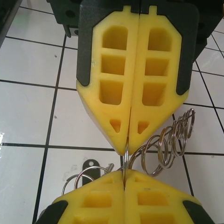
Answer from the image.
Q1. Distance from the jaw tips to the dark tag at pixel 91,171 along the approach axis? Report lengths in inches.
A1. 4.3 in

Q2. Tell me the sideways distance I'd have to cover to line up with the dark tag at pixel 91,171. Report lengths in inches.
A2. Left by 1.6 in

